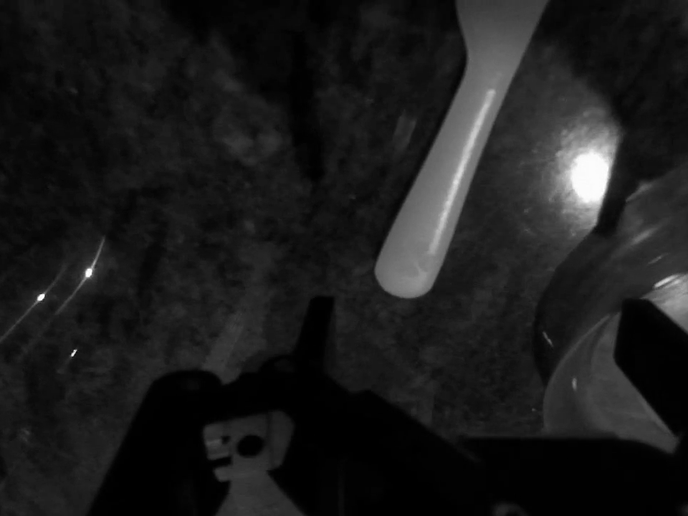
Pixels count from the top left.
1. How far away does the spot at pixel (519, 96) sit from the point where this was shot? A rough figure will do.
The camera is 14 cm from the spot at pixel (519, 96).
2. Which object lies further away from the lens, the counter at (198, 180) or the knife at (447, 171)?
The more distant is the counter.
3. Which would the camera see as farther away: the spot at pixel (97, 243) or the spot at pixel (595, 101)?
That would be the spot at pixel (97, 243).
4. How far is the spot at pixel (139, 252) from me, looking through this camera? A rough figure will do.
Depth: 23 cm.
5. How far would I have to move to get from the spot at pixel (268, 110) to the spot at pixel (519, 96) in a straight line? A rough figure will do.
roughly 8 cm
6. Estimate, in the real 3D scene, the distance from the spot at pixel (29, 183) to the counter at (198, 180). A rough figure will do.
I'd say 7 cm.
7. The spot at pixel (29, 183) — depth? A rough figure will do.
21 cm, roughly.
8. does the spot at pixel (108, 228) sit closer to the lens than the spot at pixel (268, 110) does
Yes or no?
no
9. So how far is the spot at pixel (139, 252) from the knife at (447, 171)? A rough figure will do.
That's roughly 14 cm.
